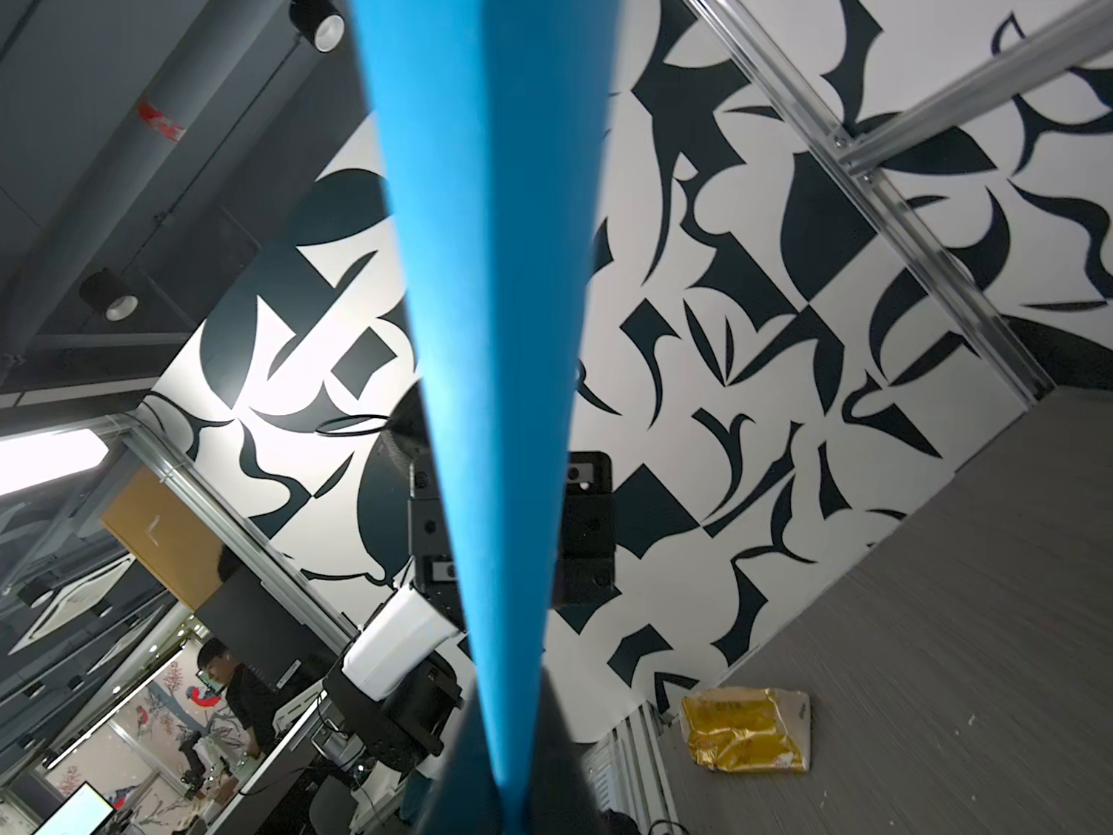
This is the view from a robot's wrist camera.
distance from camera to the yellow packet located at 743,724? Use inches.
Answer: Approximately 24.7in.
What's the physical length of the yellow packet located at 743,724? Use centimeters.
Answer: Approximately 15.7cm.
